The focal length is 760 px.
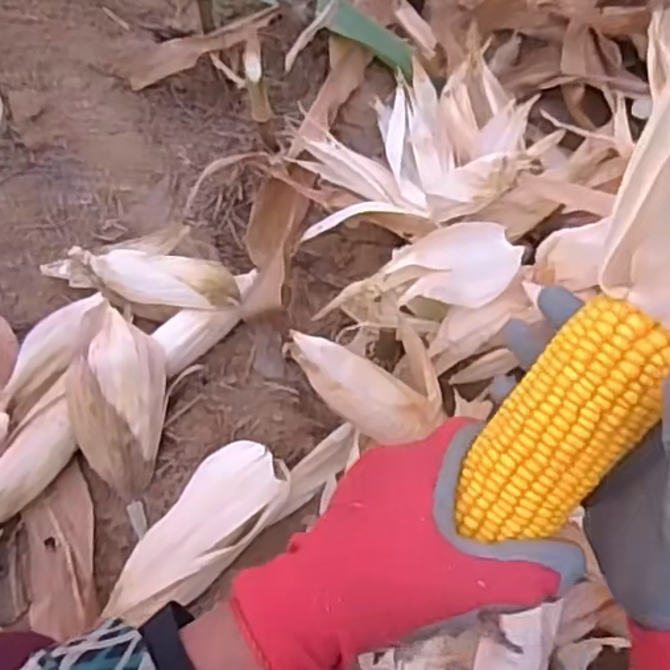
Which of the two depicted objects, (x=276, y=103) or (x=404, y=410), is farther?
(x=276, y=103)

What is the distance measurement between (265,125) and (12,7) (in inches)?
19.34

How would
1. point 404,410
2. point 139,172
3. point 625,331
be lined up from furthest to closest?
point 139,172 > point 404,410 > point 625,331

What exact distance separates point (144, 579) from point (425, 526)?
1.621 ft

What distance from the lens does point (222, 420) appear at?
86.3 cm

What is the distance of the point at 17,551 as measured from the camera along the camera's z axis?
82.2cm

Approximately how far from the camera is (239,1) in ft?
4.06

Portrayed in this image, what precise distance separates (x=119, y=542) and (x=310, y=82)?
0.68 metres

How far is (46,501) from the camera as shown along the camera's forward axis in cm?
82.3

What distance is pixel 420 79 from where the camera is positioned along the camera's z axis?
0.98 metres

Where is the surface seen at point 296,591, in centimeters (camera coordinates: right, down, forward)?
(-1.6, 10.3, 30.7)

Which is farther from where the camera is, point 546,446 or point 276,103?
point 276,103

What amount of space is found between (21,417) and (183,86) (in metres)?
0.57

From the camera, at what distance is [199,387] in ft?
2.83

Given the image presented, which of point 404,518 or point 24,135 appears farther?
point 24,135

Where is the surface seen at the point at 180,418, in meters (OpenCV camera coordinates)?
(-0.171, 0.092, 0.836)

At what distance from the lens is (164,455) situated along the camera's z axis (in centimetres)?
82.4

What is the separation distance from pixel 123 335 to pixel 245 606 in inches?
21.87

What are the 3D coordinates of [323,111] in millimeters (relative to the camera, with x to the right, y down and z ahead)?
(-15, -299, 1013)

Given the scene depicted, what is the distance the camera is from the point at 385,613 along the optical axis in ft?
0.97

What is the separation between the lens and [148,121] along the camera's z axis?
3.540 ft

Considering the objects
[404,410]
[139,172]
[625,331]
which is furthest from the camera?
[139,172]

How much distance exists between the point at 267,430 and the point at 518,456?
22.67 inches
